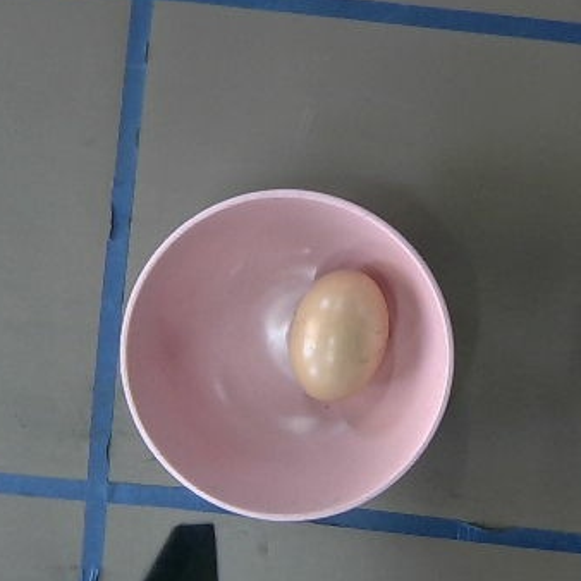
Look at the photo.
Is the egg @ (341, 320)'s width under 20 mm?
Nope.
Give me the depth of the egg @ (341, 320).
33.7 cm.
